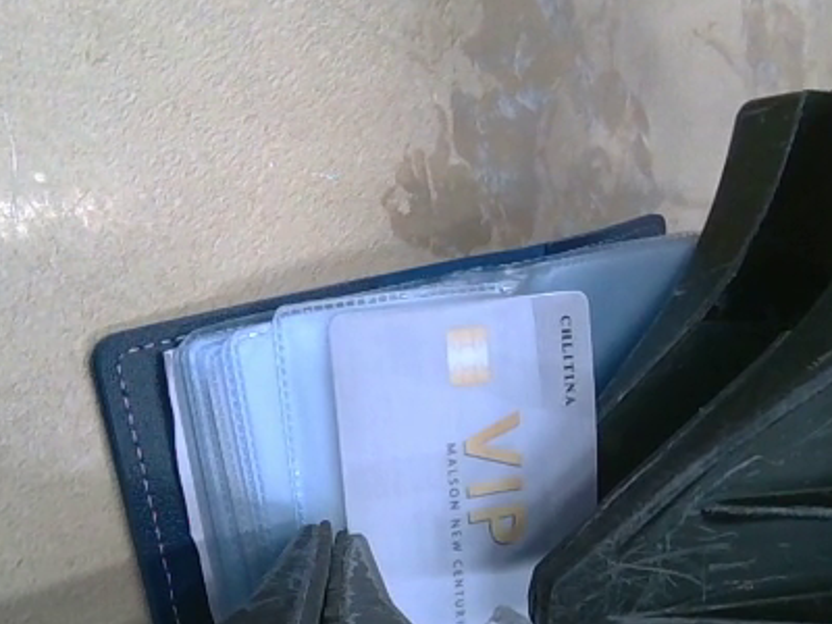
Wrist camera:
- Camera view: the card holder at [127, 375] left or right of the gripper?
a: left b: right
- a: left
- how far left or right do the fingers have to go to be in line with the pale silvery-white card
a: 2.5cm to the left b: 2.5cm to the right
- b: 2.5cm to the right
- By how much should the gripper move forward to bring its tips level with the card holder at [127, 375]?
a: 2.6cm b: 1.3cm
- b: 1.3cm
